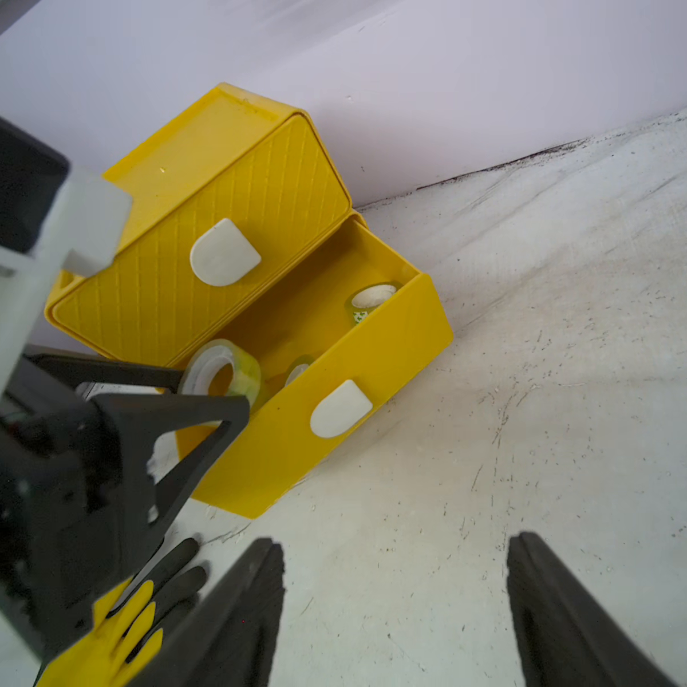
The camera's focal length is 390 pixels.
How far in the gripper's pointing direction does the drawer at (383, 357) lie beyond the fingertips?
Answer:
about 5.9 in
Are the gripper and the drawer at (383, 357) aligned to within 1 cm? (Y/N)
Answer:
N
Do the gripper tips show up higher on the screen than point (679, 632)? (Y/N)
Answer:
Y
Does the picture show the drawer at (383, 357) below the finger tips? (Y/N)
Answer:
N
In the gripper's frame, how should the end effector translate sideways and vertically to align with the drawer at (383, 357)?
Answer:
0.3 in left, 1.3 in down
